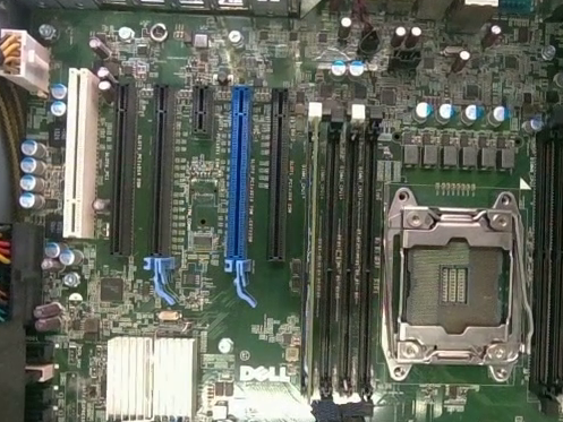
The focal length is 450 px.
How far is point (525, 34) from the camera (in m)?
0.25
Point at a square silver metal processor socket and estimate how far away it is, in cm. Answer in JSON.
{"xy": [455, 304], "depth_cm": 24.1}
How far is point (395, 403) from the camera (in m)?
0.24
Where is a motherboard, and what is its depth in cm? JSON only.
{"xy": [299, 212], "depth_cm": 24.2}
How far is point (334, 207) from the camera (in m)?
0.24
